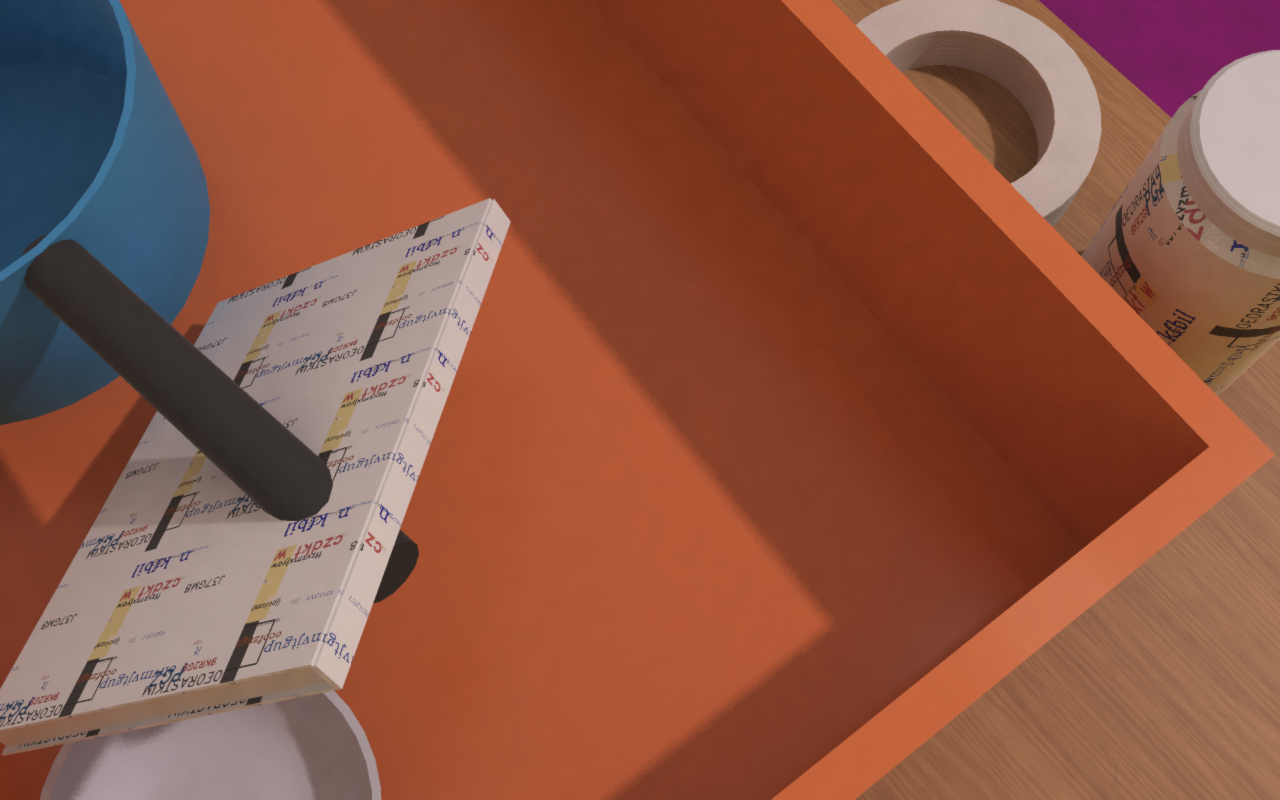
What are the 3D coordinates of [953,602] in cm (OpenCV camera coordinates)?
(11.3, 7.3, 49.4)

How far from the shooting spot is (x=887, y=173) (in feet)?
1.500

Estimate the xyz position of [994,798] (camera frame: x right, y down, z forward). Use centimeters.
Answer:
(12.3, 13.8, 47.2)

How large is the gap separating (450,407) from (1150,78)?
1372mm

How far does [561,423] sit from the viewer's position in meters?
0.519

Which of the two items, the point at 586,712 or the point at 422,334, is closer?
the point at 422,334

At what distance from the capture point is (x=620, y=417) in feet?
1.706

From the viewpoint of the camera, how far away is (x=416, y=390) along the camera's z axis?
1.311 ft

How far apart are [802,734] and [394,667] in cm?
14.6

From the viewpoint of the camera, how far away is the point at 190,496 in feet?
1.394

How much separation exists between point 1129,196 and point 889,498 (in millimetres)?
136

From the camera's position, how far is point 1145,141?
568 mm

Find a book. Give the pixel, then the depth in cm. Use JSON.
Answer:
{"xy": [227, 569], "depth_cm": 38.4}

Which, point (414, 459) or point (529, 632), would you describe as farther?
point (529, 632)

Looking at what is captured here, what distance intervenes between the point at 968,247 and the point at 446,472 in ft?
0.679

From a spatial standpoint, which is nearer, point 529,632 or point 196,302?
point 529,632

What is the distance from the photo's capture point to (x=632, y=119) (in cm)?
56.8

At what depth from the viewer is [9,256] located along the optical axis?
540 millimetres
